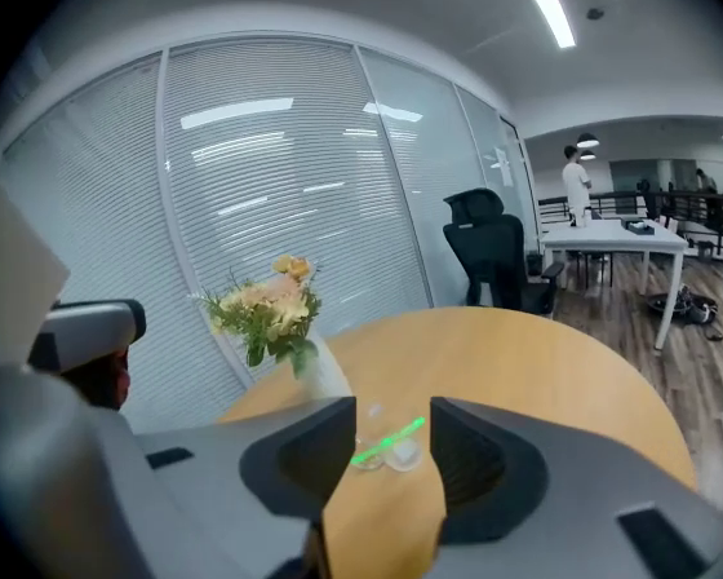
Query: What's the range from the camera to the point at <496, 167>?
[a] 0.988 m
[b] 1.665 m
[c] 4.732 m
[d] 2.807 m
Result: b
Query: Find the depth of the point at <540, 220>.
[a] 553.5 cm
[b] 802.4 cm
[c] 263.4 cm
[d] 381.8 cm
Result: c
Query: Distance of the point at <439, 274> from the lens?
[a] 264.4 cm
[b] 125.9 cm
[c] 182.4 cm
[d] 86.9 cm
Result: b
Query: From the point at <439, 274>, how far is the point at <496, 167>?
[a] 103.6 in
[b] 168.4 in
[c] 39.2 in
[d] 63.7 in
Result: d
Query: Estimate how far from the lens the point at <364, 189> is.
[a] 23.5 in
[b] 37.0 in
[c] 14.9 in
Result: b
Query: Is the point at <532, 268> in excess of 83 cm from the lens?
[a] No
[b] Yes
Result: b
